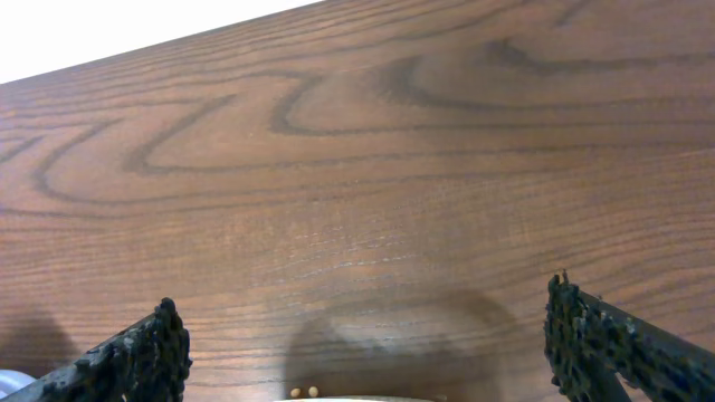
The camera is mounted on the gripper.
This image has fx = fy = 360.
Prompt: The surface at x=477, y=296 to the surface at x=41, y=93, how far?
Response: Roughly 0.439 m.

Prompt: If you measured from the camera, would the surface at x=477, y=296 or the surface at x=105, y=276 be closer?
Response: The surface at x=477, y=296.

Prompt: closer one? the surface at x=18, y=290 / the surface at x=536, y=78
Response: The surface at x=536, y=78.

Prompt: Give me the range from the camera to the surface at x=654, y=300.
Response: Roughly 0.214 m.

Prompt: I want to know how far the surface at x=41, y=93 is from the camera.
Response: Roughly 0.354 m.

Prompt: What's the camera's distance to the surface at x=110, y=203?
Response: Roughly 0.316 m.

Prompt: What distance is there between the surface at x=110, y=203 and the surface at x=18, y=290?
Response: Roughly 0.121 m.

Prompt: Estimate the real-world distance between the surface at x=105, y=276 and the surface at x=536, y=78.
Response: Roughly 0.374 m.

